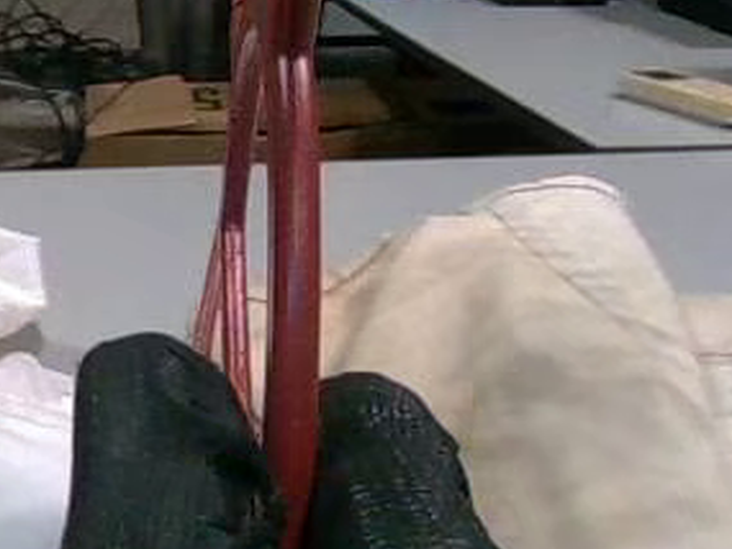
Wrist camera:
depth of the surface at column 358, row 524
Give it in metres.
About 0.070 m.
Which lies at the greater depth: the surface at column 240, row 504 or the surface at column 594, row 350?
The surface at column 594, row 350, it's more distant.
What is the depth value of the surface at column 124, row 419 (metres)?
Approximately 0.075 m.
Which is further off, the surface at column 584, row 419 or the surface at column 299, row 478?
The surface at column 584, row 419, by depth.
